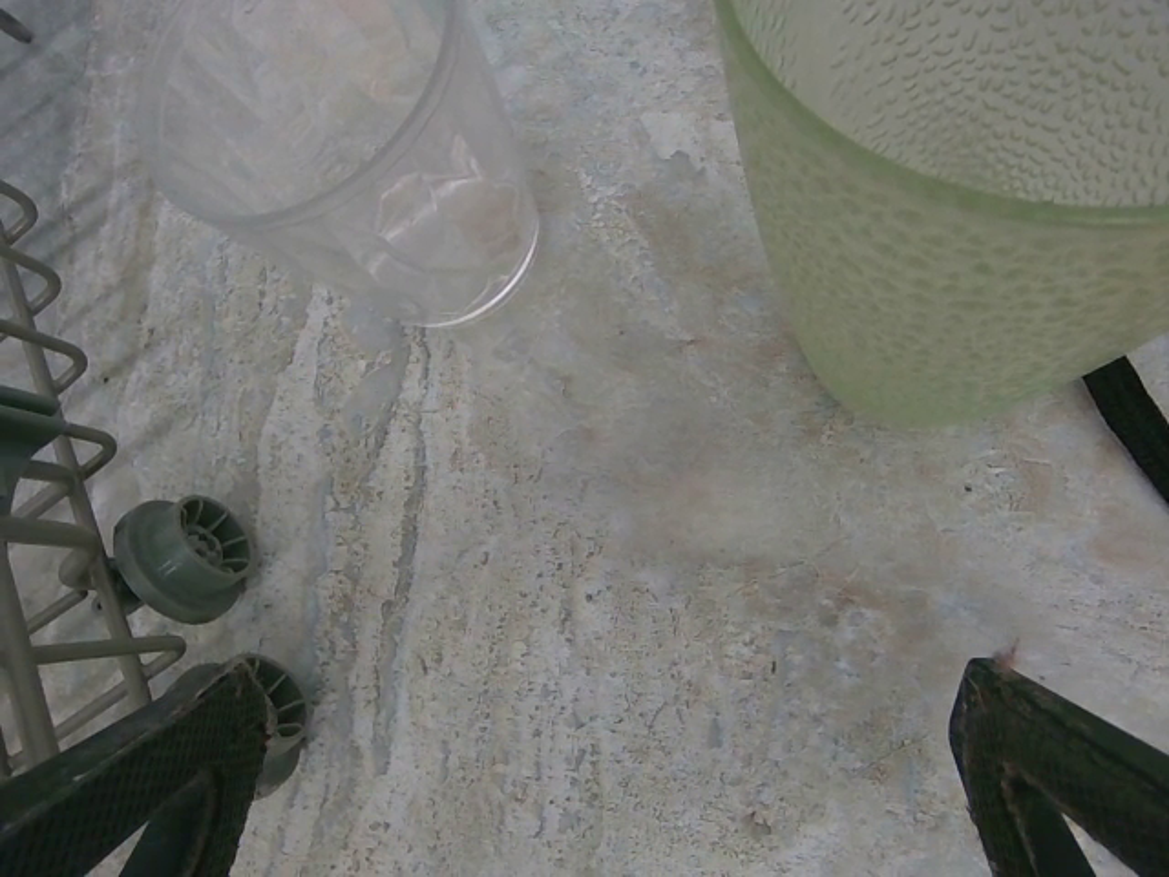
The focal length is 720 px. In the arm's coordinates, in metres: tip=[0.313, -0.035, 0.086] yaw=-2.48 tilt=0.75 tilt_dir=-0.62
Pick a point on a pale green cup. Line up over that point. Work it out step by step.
Pale green cup: at (950, 220)
Going straight down, the gripper lands at: (691, 670)
Offset right in the image ≈ 0.042 m
Offset up in the image ≈ 0.046 m
Image right, in the arm's axes = (cos(yaw), sin(yaw)) = (cos(-2.48), sin(-2.48)) = (-0.789, -0.614)
Image up, in the arm's axes = (-sin(yaw), cos(yaw)) = (0.614, -0.789)
Move = offset right × image right + offset up × image up = 0.042 × (-0.789, -0.614) + 0.046 × (0.614, -0.789) = (-0.005, -0.062) m
Target = tip + move = (0.313, -0.035) + (-0.005, -0.062) = (0.308, -0.097) m
Distance to move = √((-0.005)² + (-0.062)²) = 0.062 m
Lined up to begin with (within 0.02 m)? 0.062 ≥ 0.02, so no
